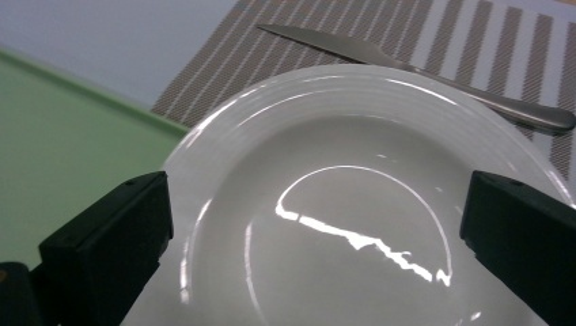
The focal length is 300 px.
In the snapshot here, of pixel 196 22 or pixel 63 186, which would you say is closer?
pixel 63 186

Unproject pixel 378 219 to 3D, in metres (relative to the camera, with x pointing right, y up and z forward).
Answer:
(0.051, -0.031, 0.165)

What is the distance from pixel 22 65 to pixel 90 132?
8.2cm

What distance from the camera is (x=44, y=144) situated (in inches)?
7.59

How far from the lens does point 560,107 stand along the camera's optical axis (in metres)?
0.198

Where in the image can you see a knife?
[423, 69]

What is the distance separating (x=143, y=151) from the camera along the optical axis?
0.621 ft

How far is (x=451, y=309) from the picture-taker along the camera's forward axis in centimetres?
14.6

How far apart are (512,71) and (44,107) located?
335 mm

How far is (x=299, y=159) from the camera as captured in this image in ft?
0.568

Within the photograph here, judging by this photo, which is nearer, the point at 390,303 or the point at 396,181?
the point at 390,303

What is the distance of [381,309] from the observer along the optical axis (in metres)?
0.148

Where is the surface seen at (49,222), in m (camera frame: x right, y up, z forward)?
(-0.140, -0.034, 0.172)

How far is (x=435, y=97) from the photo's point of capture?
163 mm

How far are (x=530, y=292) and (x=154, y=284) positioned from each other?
0.136 metres

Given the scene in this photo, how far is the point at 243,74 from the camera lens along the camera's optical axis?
0.715 feet

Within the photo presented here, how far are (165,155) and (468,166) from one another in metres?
0.176

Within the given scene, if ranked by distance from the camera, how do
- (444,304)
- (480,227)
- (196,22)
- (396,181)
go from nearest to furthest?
(480,227), (444,304), (396,181), (196,22)
